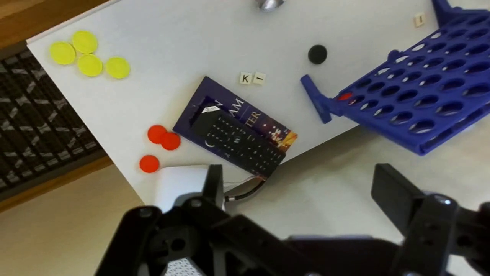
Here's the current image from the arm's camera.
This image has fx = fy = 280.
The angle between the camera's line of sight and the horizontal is 67 degrees.
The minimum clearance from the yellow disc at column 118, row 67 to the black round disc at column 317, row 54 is 28.8 cm.
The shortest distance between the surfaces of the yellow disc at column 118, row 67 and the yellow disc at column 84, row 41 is 2.1 cm.
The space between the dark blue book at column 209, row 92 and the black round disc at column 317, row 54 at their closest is 11.6 cm.
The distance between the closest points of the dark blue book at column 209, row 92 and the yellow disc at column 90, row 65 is 13.1 cm.
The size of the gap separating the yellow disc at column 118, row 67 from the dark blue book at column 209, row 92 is 9.7 cm.
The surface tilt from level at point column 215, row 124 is 6 degrees.
